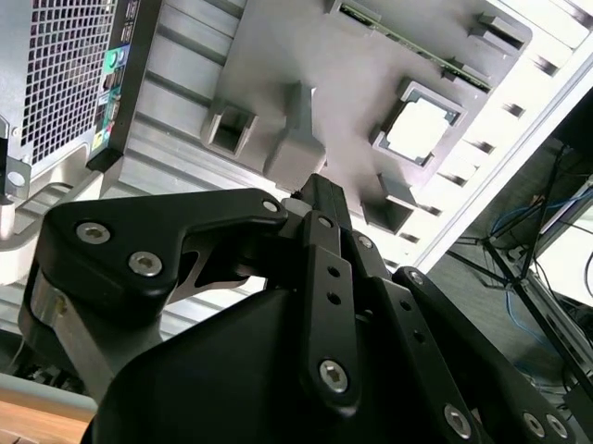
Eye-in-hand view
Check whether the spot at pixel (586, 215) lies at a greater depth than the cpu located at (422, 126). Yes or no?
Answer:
yes
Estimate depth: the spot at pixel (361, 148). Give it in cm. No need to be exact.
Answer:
approx. 34 centimetres
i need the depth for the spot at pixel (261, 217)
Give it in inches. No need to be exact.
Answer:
approx. 4 inches
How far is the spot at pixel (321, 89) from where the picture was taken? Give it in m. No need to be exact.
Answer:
approx. 0.32 metres
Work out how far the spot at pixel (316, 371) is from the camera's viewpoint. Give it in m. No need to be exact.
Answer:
approx. 0.06 metres
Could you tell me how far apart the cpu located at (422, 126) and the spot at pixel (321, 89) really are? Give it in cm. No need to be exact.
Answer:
approx. 9 centimetres
